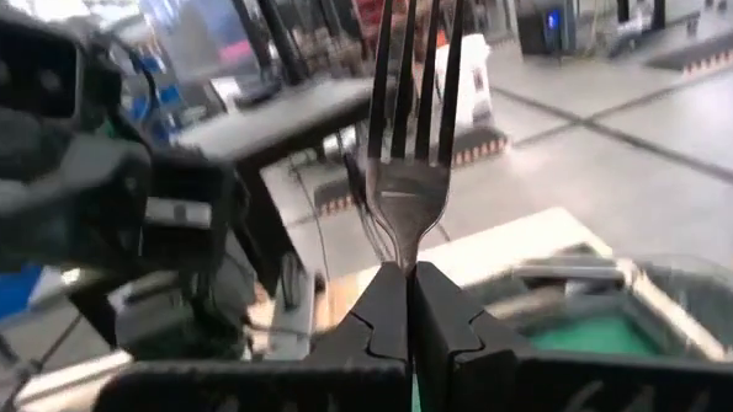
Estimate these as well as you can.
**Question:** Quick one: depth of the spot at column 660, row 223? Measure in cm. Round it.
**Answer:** 171cm

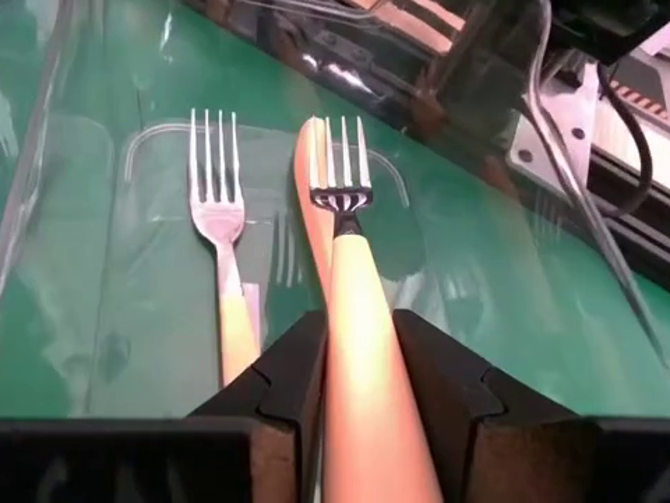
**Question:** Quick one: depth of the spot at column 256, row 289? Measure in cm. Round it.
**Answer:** 19cm

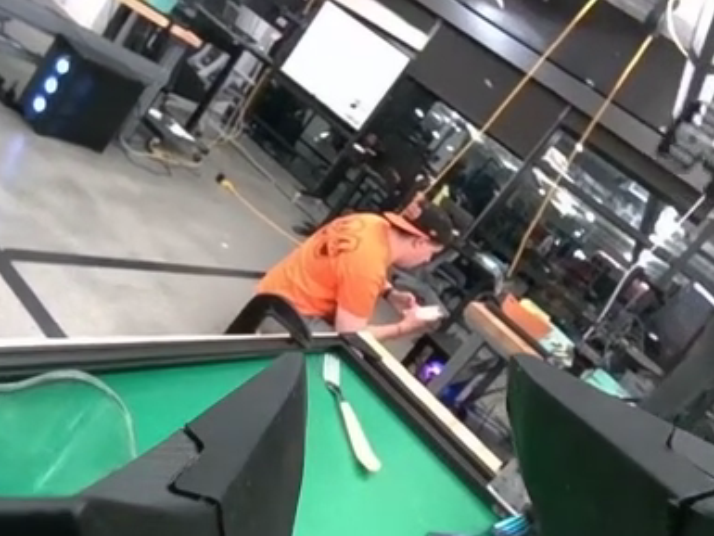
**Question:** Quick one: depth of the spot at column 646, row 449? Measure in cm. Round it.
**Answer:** 7cm

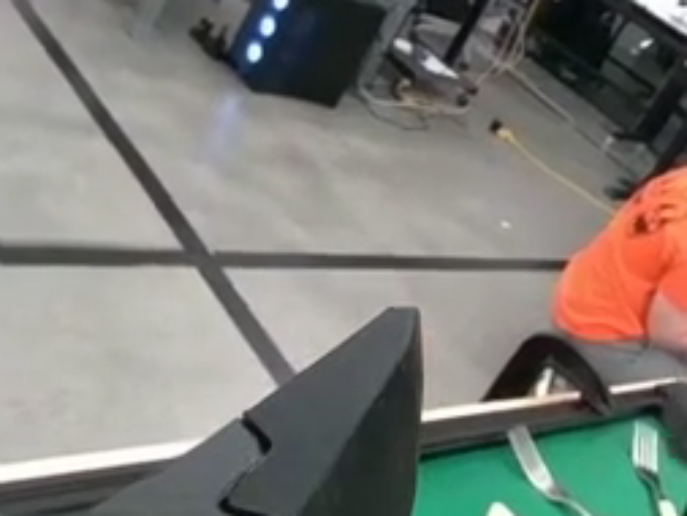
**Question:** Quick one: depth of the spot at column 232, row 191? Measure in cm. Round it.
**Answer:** 272cm

